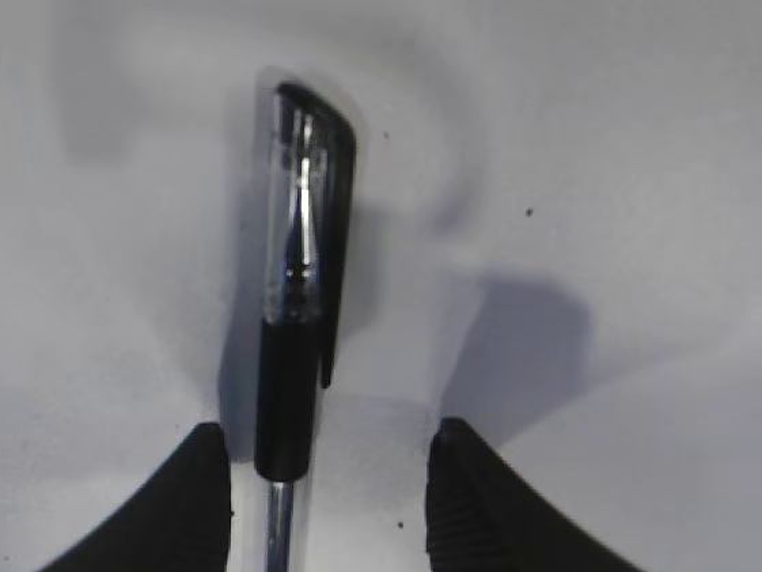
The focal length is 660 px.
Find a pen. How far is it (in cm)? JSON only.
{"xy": [314, 148], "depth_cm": 10.1}
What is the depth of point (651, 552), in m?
0.132
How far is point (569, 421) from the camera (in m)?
0.123
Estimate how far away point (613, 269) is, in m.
0.112
